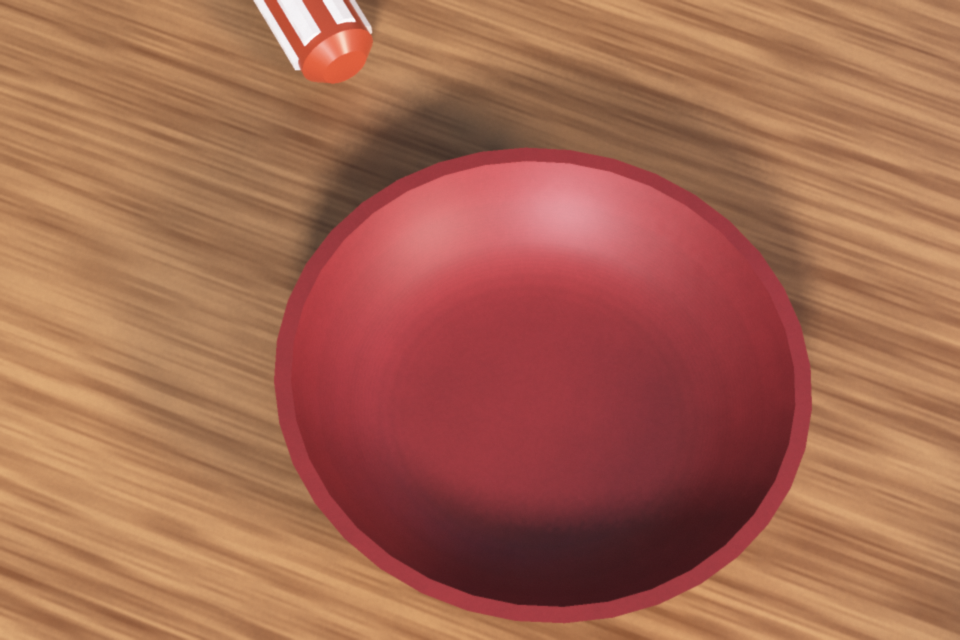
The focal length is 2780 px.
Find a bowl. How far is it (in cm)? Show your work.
Pixel: (543, 385)
Endpoints: (274, 385), (810, 385)
Apparent span = 810 - 274 = 536 px
Physical span ≈ 9.5 cm
Distance from the camera = focal length × physical span / apparent span = 2780 × 9.5 / 536 = 49.3 cm
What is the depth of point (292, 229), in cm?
52.7
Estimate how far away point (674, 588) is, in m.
0.473
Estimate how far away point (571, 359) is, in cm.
51.2
